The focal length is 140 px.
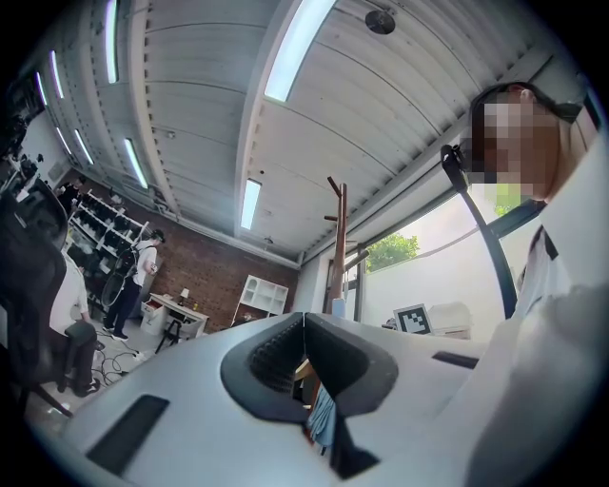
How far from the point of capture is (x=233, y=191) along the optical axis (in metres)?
2.40

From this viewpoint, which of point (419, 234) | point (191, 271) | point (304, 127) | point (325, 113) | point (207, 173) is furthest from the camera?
point (191, 271)

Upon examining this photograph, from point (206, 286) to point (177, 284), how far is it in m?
0.71

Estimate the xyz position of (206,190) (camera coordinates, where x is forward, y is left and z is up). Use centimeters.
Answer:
(247.2, 195.0, 105.7)

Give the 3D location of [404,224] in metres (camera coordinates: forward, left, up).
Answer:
(1.754, -1.411, 0.256)

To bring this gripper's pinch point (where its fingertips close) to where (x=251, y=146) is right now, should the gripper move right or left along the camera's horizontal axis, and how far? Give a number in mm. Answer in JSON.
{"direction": "left", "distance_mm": 675}

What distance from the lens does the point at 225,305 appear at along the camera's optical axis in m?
2.95

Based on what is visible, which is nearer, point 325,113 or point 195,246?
point 325,113

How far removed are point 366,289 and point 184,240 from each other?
13.797ft

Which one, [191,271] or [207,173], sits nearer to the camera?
[207,173]

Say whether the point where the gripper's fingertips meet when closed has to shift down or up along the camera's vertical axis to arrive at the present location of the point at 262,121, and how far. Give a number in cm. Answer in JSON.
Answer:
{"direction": "up", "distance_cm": 146.2}

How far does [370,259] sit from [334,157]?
5.299ft

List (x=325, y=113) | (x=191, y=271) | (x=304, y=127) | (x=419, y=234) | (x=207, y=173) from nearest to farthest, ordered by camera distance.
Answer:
(x=325, y=113) < (x=304, y=127) < (x=419, y=234) < (x=207, y=173) < (x=191, y=271)

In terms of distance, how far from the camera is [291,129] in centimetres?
138.2

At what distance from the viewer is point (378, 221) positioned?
191.5cm

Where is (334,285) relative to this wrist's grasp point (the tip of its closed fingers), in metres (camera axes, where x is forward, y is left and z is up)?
(0.279, -0.079, -0.066)

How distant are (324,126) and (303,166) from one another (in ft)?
1.94

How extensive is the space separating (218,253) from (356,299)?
10.725ft

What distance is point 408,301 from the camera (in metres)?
1.35

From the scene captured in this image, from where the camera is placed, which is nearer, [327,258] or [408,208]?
[408,208]

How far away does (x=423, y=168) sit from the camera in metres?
1.21

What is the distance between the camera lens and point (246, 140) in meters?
1.38

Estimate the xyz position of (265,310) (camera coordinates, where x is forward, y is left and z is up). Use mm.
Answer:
(3037, 870, -1531)

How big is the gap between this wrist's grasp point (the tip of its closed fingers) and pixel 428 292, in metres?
1.73

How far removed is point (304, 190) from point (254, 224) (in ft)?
5.28

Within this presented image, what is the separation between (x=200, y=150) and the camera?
172.1 cm

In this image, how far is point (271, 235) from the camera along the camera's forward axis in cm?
342.5
